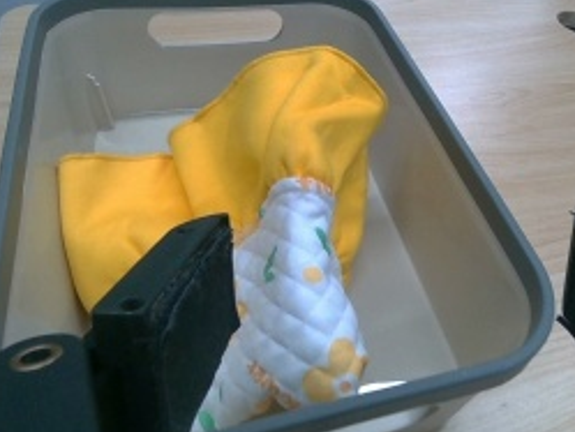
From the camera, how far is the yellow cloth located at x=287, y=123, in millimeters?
About 214 mm from the camera.
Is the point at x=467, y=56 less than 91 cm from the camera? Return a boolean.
true
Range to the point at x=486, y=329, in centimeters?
Estimated at 21.7 cm.
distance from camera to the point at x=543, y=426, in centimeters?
Looks like 23.1 cm.
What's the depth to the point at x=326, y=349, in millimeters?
Looks like 175 mm.
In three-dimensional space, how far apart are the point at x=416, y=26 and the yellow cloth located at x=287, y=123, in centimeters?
That's roughly 32.1 cm.
